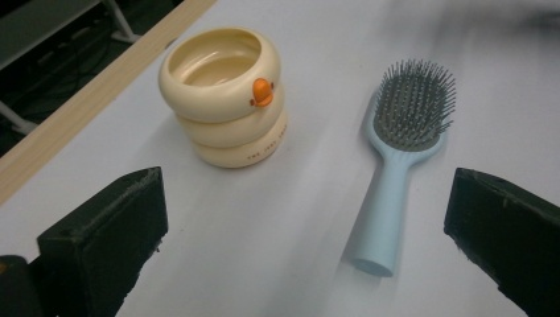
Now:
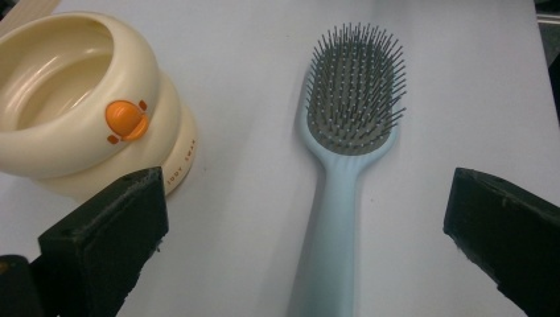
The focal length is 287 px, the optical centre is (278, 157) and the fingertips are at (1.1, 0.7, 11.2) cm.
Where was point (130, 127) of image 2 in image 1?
[262, 97]
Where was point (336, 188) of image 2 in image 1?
[391, 171]
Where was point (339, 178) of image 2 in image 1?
[393, 167]
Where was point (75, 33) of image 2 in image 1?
[230, 40]
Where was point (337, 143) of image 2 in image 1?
[395, 141]
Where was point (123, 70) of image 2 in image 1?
[263, 63]
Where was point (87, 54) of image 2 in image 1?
[231, 55]
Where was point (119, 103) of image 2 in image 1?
[261, 80]
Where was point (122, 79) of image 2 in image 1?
[262, 68]
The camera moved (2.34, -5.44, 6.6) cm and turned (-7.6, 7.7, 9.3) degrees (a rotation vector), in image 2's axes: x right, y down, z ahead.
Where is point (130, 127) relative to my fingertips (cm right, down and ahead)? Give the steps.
Match in image 1: (262, 97)
Lens distortion: small
Without the rotation = (262, 97) rotated by (7.6, -7.7, -9.3) degrees = (208, 61)
Parallax in x = 208 - 130 = 78 px
Pixels from centre = 208 - 278 = -70 px
Depth = (focal length * move right - pixels from centre * move ahead) / parallax = (287 * 2.34 - (-70) * 6.6) / 78 = (671.58 - (-462)) / 78 = 1133.58 / 78 = 14.5 cm
Right of the camera = (x - centre x) * depth / focal length = (130 - 278) * 14.5 / 287 = -7.5 cm
Down from the camera = (y - centre y) * depth / focal length = (127 - 157) * 14.5 / 287 = -1.5 cm
Offset = (right, down, depth) - fingertips = (-7.5, -1.5, 14.5) - (1.1, 0.7, 11.2) = (-8.6, -2.2, 3.3) cm
Between the fingers? no
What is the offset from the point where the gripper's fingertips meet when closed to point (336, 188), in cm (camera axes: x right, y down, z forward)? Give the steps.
Match in image 1: (391, 171)
Lens distortion: small
Without the rotation = (391, 171) rotated by (7.6, -7.7, -9.3) degrees = (347, 118)
Parallax in y = 118 - 188 = -70 px
Pixels from centre = 118 - 157 = -39 px
Depth = (focal length * move down - pixels from centre * move ahead) / parallax = (287 * (-5.44) - (-39) * 6.6) / (-70) = (-1561.28 - (-257.4)) / (-70) = -1303.88 / (-70) = 18.6 cm
Right of the camera = (x - centre x) * depth / focal length = (336 - 278) * 18.6 / 287 = 3.8 cm
Down from the camera = (y - centre y) * depth / focal length = (188 - 157) * 18.6 / 287 = 2.0 cm
Offset = (right, down, depth) - fingertips = (3.8, 2.0, 18.6) - (1.1, 0.7, 11.2) = (2.7, 1.3, 7.4) cm
Between the fingers? no
